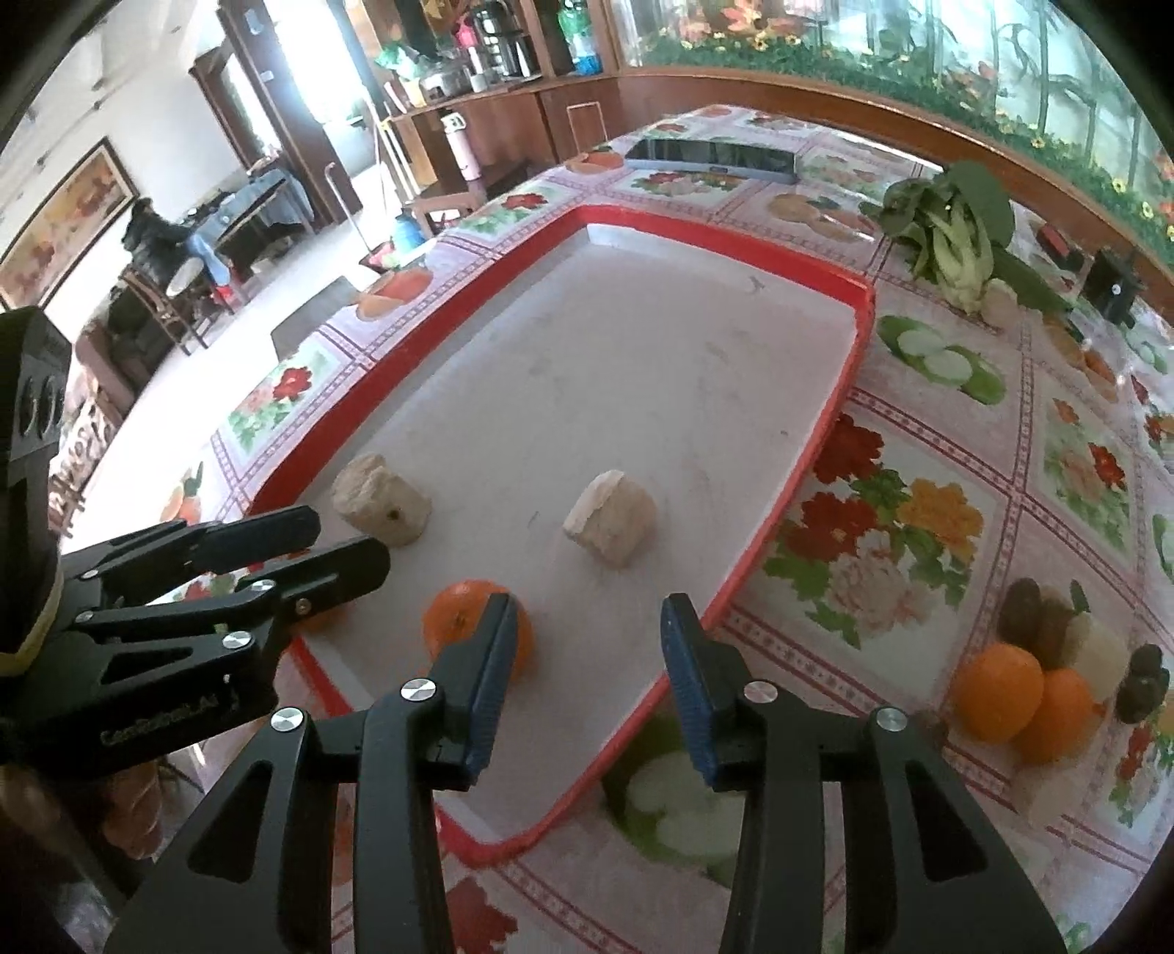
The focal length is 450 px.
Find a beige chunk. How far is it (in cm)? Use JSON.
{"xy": [613, 514], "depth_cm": 15.1}
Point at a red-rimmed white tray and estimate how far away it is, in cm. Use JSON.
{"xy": [687, 356], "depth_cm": 21.0}
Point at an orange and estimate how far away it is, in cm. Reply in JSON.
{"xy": [450, 621], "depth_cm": 13.4}
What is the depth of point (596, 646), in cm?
15.2
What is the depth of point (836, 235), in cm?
25.0
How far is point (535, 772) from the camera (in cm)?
13.3
